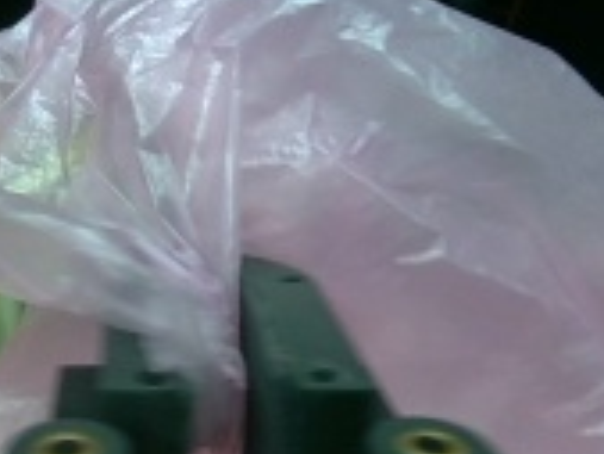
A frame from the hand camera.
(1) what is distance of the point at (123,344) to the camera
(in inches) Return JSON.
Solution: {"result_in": 3.6}
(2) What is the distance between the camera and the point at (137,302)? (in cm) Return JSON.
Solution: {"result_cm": 9.5}
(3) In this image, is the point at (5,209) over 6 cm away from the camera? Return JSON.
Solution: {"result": true}
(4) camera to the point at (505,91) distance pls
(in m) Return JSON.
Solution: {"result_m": 0.177}
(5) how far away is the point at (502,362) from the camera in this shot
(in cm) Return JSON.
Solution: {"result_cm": 15.5}
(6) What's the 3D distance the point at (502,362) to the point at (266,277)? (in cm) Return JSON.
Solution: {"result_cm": 6.5}
